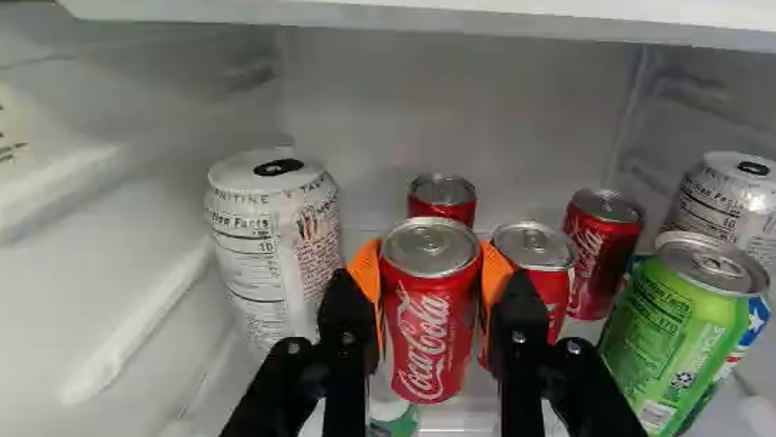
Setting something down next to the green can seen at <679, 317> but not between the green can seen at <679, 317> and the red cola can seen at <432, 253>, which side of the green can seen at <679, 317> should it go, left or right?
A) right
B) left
A) right
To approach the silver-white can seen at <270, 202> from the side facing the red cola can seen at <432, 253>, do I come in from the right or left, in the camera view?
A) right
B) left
A) right
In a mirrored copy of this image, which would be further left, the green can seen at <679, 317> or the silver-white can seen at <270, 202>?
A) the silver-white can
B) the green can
B) the green can
